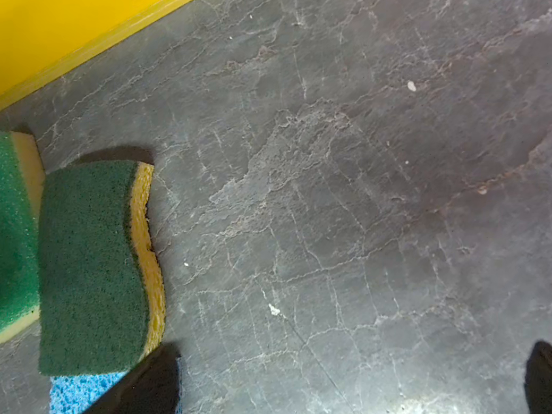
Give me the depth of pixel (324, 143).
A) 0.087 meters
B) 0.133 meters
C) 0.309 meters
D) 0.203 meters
D
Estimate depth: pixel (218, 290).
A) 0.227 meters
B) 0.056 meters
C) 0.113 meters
A
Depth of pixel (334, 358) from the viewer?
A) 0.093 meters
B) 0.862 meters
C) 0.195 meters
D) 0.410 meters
C
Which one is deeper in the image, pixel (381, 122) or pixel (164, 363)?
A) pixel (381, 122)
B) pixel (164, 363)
A
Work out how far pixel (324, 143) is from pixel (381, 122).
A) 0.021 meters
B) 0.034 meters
B
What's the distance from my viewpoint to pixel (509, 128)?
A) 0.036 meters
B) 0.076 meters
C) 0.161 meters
C
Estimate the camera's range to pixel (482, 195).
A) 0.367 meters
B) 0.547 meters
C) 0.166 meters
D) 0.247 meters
C
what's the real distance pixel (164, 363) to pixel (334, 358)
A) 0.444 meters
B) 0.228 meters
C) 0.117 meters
C
